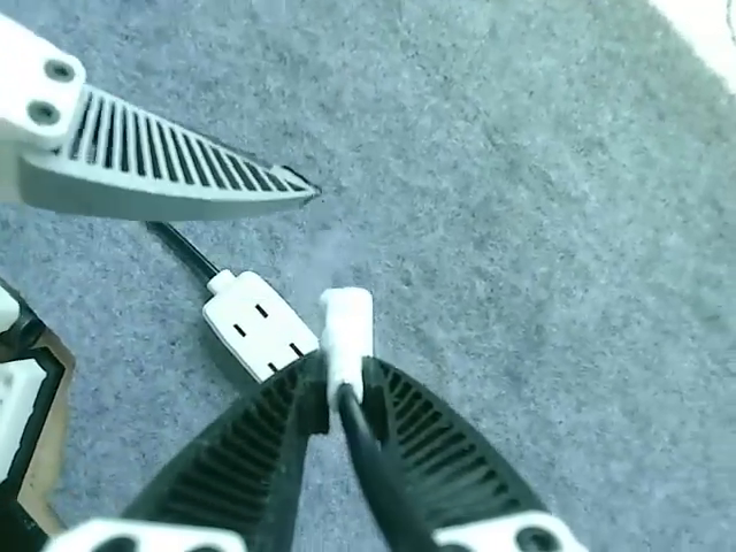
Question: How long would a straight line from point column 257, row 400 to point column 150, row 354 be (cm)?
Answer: 14.4 cm.

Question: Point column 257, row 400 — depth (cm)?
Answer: 10.5 cm.

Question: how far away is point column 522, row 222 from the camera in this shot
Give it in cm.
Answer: 24.3 cm.

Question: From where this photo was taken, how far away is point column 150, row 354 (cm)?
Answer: 22.7 cm.

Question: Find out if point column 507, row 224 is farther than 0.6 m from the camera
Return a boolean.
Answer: False

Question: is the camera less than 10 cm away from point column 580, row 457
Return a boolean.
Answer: False

